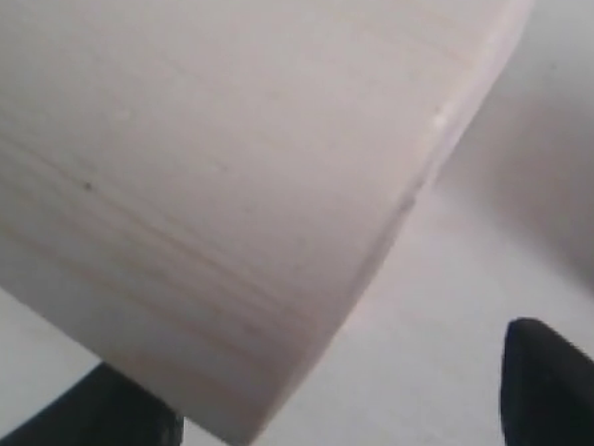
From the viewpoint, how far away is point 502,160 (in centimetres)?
15.7

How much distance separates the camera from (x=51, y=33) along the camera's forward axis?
0.094 m

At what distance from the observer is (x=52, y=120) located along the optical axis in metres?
0.095

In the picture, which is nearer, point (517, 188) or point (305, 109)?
point (305, 109)

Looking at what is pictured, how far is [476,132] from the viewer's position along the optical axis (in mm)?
158

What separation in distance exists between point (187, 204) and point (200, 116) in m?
0.012

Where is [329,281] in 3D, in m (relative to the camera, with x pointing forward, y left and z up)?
(0.088, -0.004, -0.008)

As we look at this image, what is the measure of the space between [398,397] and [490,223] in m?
0.049

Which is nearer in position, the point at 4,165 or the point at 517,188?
the point at 4,165

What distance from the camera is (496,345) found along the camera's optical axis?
0.158 m

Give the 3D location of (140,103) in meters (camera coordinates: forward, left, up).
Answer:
(0.092, 0.022, 0.017)

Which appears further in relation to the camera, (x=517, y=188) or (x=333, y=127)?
(x=517, y=188)

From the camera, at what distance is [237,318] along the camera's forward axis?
0.293 feet

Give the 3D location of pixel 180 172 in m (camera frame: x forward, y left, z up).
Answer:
(0.091, 0.016, 0.007)

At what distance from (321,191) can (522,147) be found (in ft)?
0.286

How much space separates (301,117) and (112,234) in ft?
0.102

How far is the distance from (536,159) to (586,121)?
1.4 cm

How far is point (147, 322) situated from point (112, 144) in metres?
0.025

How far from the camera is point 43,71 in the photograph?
0.095m

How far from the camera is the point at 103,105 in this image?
93 mm

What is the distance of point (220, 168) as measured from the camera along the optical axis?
0.089 metres
